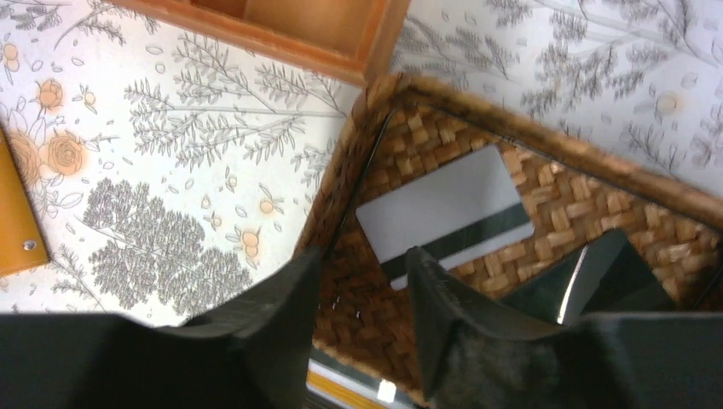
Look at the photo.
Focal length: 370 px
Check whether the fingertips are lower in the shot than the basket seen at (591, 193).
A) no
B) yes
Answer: B)
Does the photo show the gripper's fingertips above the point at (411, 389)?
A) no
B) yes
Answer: B)
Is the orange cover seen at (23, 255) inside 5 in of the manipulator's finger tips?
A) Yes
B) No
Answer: B)
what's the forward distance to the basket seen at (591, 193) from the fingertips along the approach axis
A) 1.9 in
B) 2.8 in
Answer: A)
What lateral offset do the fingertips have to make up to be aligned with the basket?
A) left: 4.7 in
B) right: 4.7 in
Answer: B)
